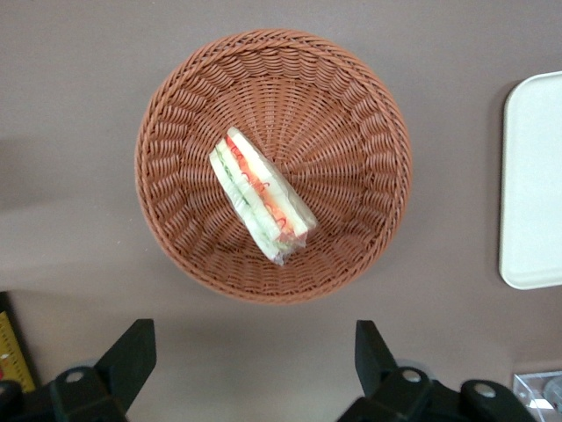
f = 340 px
In this picture, how far from the camera is the basket near 351,132 in metres?
Answer: 0.387 m
Find the depth of the sandwich near 262,196. Measure in metres.
Answer: 0.327 m
If I'm looking through this camera, how far away is pixel 79,309 in metres?
Answer: 0.467 m
Distance of pixel 388,73 from the lens in metres?
Answer: 0.380 m
Which is nearer to us in this shot, pixel 465,27 or pixel 169,337?
Answer: Pixel 465,27
Let me know the depth of pixel 366,368. Measure in metres.
Answer: 0.126 m
How far would I have to move to get from the sandwich near 262,196 to the basket near 351,132 in a straight line in metres?
Answer: 0.138 m
